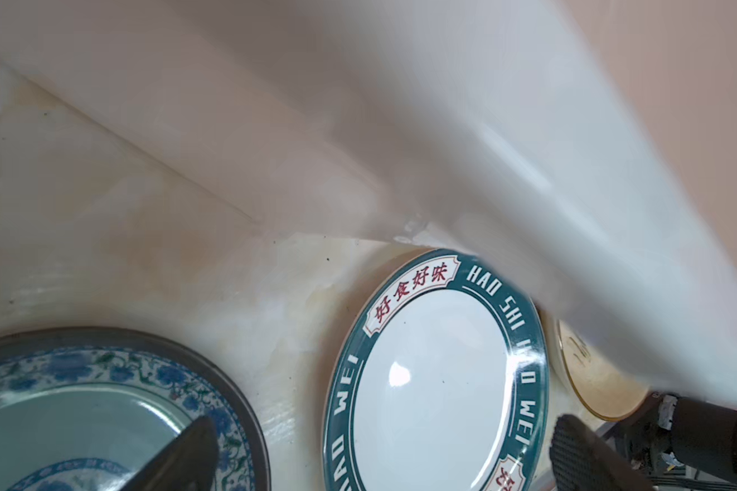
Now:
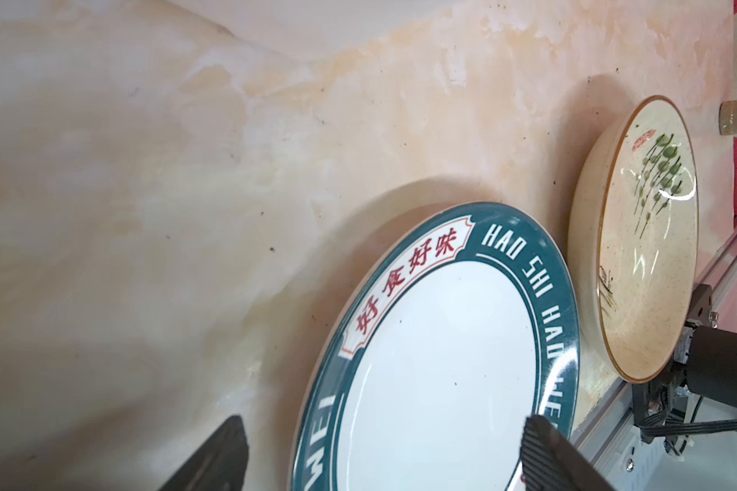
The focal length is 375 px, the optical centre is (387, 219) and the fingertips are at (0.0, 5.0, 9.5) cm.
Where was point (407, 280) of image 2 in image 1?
[411, 293]
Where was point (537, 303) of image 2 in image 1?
[512, 334]
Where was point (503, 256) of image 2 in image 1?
[484, 292]
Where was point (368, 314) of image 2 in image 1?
[383, 308]
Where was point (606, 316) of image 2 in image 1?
[578, 364]
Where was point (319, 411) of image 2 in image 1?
[347, 362]
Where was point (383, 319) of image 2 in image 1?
[393, 317]
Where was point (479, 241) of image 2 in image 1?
[464, 276]
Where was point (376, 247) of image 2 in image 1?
[389, 267]
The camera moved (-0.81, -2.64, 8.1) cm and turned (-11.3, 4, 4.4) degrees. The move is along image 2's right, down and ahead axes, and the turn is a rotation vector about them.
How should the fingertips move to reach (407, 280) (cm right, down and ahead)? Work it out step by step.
In image 1: (411, 293)
Lens distortion: small
Corrected for the turn = (411, 293) rotated by (11.3, -4, -4.4) degrees = (387, 217)
Parallax in y = 217 − 280 = -63 px
Pixels from centre = 217 − 219 = -2 px
Depth = (focal length × move down − pixels from centre × move ahead) / parallax = (375 × (-2.64) − (-2) × 8.1) / (-63) = (-990 − (-16.2)) / (-63) = -973.8 / (-63) = 15.5 cm
Right of the camera = (x − centre x) × depth / focal length = (407 − 387) × 15.5 / 375 = 0.8 cm
Down from the camera = (y − centre y) × depth / focal length = (280 − 219) × 15.5 / 375 = 2.5 cm
From the fingertips = (right, down, depth) − fingertips = (0.8, 2.5, 15.5) − (0.0, 5.0, 9.5) = (0.8, -2.5, 6.0) cm
Between the fingers? no
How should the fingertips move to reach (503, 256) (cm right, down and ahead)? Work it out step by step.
In image 1: (484, 292)
Lens distortion: small
Corrected for the turn = (484, 292) rotated by (11.3, -4, -4.4) degrees = (457, 210)
Parallax in x = 457 − 503 = -46 px
Pixels from centre = 457 − 387 = 70 px
Depth = (focal length × move right − pixels from centre × move ahead) / parallax = (375 × (-0.81) − 70 × 8.1) / (-46) = (-303.75 − 567) / (-46) = -870.75 / (-46) = 18.9 cm
Right of the camera = (x − centre x) × depth / focal length = (503 − 387) × 18.9 / 375 = 5.8 cm
Down from the camera = (y − centre y) × depth / focal length = (256 − 219) × 18.9 / 375 = 1.9 cm
From the fingertips = (right, down, depth) − fingertips = (5.8, 1.9, 18.9) − (0.0, 5.0, 9.5) = (5.8, -3.1, 9.4) cm
Between the fingers? no
